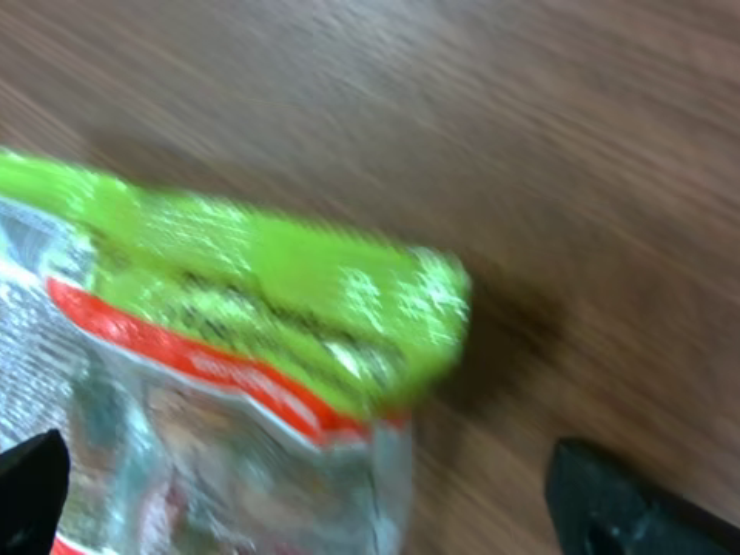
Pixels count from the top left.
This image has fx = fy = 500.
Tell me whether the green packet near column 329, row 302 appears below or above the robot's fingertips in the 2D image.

above

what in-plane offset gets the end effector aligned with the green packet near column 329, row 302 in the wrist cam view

0.4 cm right; 3.0 cm up

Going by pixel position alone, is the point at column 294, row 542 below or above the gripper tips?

below

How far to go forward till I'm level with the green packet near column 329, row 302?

0.7 cm

